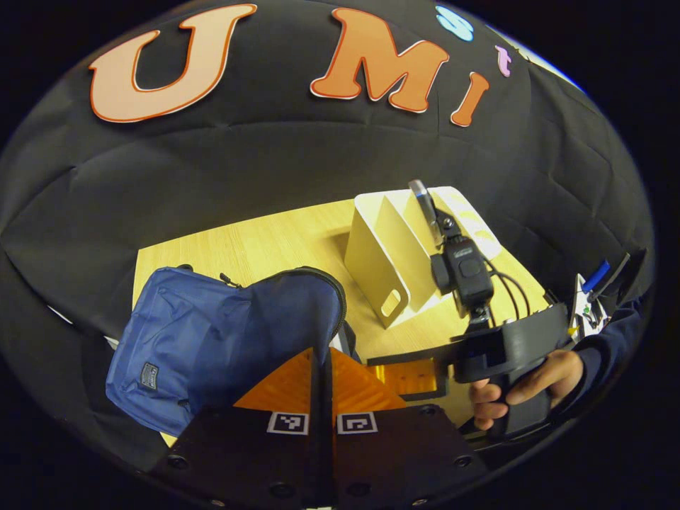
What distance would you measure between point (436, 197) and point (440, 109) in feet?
1.225

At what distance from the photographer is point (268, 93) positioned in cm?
32.9

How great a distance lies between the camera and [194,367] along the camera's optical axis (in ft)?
0.830

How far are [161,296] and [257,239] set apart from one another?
33.3 cm

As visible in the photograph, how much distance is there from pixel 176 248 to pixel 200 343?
1.267 ft

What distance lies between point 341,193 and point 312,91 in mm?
412

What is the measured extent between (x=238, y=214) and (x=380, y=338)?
20.92 inches

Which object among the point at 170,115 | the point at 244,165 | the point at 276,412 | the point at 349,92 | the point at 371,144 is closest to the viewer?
the point at 276,412

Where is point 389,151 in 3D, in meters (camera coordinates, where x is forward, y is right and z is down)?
(0.648, 0.167, -0.375)

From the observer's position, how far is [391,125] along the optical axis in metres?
0.547

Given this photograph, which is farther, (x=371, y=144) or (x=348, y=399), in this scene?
(x=371, y=144)

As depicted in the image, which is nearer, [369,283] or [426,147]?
[369,283]

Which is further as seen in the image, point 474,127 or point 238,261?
point 474,127

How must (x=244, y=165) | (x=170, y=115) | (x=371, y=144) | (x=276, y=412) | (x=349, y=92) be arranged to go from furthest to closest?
1. (x=371, y=144)
2. (x=244, y=165)
3. (x=349, y=92)
4. (x=170, y=115)
5. (x=276, y=412)

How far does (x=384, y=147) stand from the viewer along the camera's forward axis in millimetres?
626

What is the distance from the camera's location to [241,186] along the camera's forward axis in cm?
52.4

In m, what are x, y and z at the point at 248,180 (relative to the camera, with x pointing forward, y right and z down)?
(0.518, -0.230, -0.218)

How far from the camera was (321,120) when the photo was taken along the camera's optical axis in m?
0.452

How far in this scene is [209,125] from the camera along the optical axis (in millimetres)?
334

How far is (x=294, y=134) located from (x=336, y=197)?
323 mm

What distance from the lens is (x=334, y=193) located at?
720 mm

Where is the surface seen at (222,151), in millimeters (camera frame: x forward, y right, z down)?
(407, -252, -267)

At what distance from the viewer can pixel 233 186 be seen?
20.08 inches
